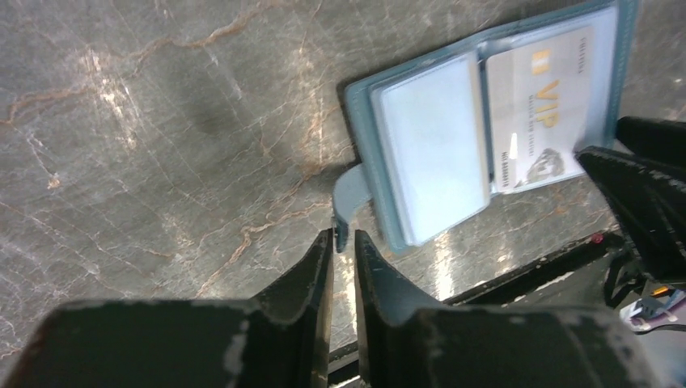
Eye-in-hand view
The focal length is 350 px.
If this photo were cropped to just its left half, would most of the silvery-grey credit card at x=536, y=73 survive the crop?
No.

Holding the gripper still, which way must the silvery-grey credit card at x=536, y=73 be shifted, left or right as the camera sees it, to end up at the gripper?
Left.

